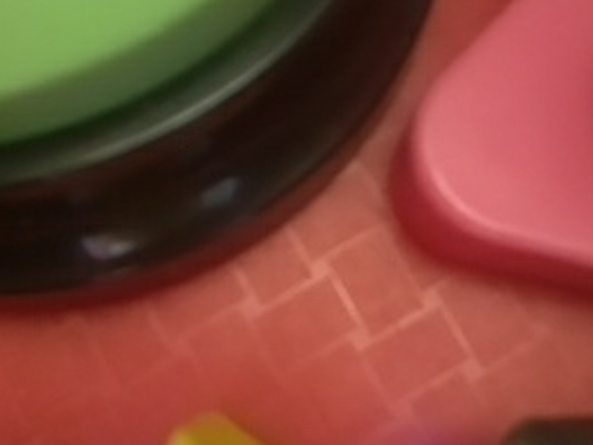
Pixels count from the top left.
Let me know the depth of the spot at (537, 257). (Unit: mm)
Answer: 66
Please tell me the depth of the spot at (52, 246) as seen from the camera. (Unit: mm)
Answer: 61
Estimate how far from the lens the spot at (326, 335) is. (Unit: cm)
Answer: 7.3
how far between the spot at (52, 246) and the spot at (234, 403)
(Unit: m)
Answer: 0.024
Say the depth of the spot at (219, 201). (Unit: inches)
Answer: 2.5
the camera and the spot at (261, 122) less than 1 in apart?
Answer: No.
